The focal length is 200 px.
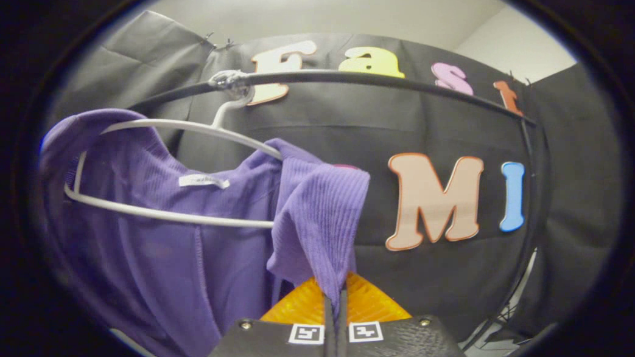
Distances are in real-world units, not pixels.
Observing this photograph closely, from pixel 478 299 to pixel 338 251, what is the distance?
0.82 metres

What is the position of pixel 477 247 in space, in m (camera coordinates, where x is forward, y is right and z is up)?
(0.449, 0.533, -0.256)

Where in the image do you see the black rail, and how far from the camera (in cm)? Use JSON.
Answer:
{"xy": [367, 79], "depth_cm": 19.5}

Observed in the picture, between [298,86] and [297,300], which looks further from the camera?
[298,86]

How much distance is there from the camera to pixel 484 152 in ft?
1.60

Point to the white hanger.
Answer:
(185, 126)

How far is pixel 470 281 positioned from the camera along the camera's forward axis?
0.43 metres

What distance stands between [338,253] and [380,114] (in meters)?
0.54

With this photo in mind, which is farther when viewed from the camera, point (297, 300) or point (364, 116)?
point (364, 116)

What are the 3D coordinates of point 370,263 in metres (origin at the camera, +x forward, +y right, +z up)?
(0.480, 0.145, -0.268)

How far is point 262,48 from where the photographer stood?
0.69 meters

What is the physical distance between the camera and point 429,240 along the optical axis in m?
0.47

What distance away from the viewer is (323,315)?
0.233 feet

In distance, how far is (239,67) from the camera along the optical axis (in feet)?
2.18

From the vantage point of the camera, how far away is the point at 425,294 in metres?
0.44

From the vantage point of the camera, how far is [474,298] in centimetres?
41.2

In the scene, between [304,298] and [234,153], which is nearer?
[304,298]

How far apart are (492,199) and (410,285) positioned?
0.43m

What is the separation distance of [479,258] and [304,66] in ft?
3.33

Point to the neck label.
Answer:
[203, 181]
